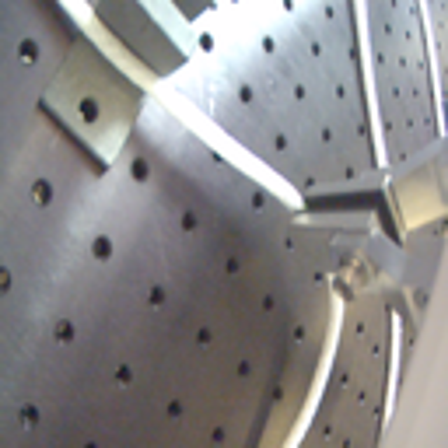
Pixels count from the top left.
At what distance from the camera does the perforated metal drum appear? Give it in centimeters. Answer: Approximately 13.4 cm
